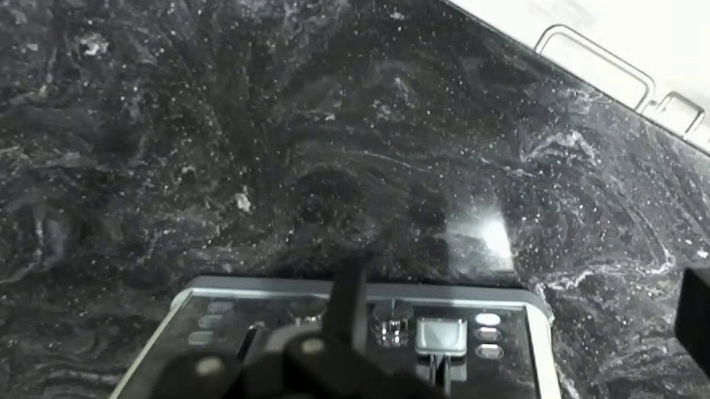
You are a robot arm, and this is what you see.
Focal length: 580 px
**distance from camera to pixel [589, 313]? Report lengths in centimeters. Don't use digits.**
forty-one centimetres

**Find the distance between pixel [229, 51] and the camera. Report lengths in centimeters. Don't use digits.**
thirty-seven centimetres

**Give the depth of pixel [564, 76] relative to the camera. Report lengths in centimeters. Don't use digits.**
thirty-five centimetres

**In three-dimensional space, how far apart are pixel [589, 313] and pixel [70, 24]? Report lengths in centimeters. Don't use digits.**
forty centimetres

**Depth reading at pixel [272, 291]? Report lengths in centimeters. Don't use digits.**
forty-one centimetres

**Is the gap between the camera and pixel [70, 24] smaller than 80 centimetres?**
yep

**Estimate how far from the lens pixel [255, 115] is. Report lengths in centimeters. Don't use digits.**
thirty-nine centimetres

